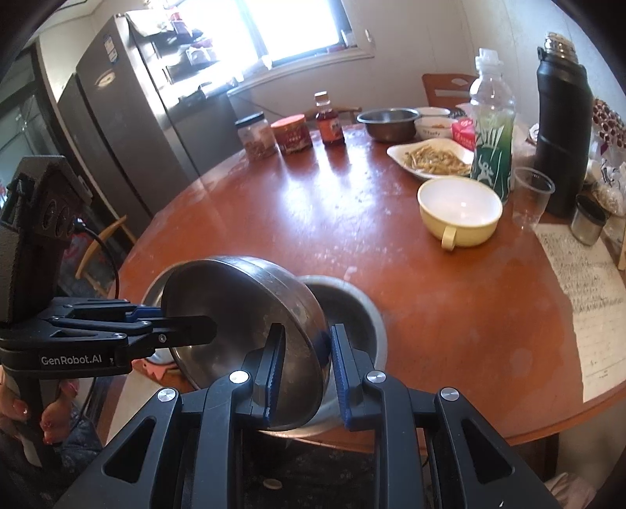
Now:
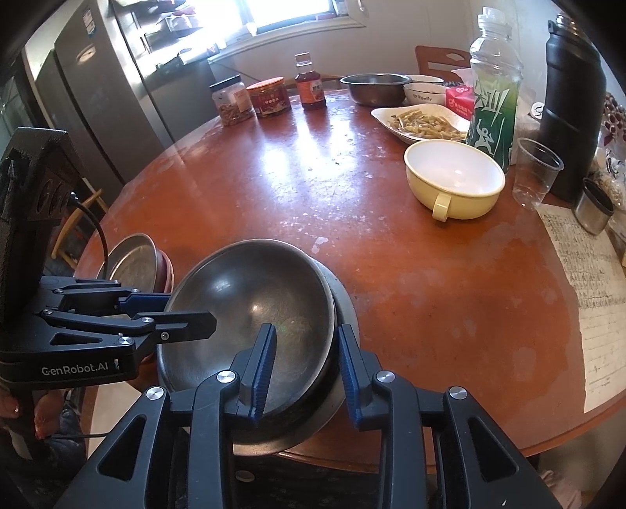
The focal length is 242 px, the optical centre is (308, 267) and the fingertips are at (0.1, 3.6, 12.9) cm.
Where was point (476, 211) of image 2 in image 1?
[479, 238]
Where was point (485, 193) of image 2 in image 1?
[486, 223]
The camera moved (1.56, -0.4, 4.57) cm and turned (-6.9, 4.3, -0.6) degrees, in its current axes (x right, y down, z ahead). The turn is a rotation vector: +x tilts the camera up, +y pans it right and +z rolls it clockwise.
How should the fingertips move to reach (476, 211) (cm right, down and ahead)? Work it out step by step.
Same point in image 1: (479, 238)
Lens distortion: too large to triangulate
Depth by eye ≈ 18.7 cm
Right of the camera ≈ 16.1 cm
Down from the camera ≈ -5.4 cm
Offset = (right, down, depth) − fingertips = (16.1, -5.4, 18.7) − (0.1, 3.6, 12.9) = (16.0, -9.0, 5.8) cm
If I closed now, would that point be between the fingertips? no
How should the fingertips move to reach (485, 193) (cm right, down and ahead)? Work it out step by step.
Same point in image 1: (486, 223)
Lens distortion: too large to triangulate
Depth by eye ≈ 16.6 cm
Right of the camera ≈ 15.8 cm
Down from the camera ≈ -6.6 cm
Offset = (right, down, depth) − fingertips = (15.8, -6.6, 16.6) − (0.1, 3.6, 12.9) = (15.7, -10.2, 3.7) cm
If I closed now, would that point be between the fingertips? no
